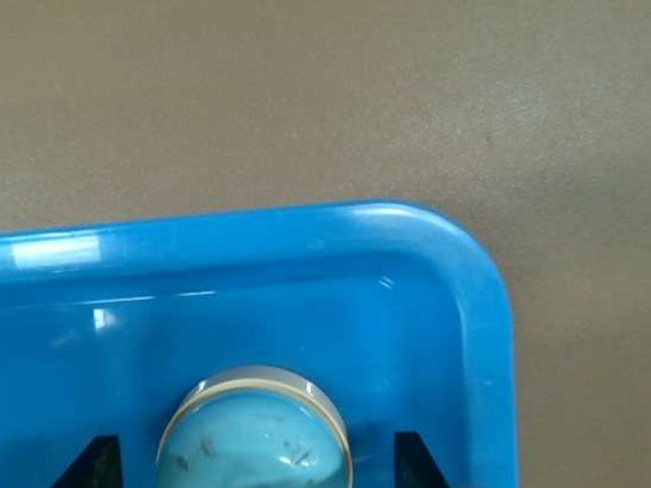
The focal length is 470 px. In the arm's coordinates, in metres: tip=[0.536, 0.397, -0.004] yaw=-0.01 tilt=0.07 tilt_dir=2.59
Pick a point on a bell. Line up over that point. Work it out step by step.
Bell: at (253, 461)
Spot straight below the gripper: (257, 441)
Error right in the picture ~ 0.004 m
Error up in the picture ~ 0.011 m (as if seen from straight overhead; perspective puts the point's pixel below the landing spot)
Picture right, in the arm's axes = (cos(yaw), sin(yaw)) = (cos(-0.01), sin(-0.01)) = (1.000, -0.010)
Picture up, in the arm's axes = (-sin(yaw), cos(yaw)) = (0.010, 1.000)
Move = error right * picture right + error up * picture up = 0.004 * (1.000, -0.010) + 0.011 * (0.010, 1.000) = (0.004, 0.011) m
New position = tip + move = (0.536, 0.397) + (0.004, 0.011) = (0.540, 0.408) m
Distance to move = sqrt(0.004**2 + 0.011**2) = 0.012 m
Lined up before moving (within 0.02 m)? 0.012 < 0.02, so yes
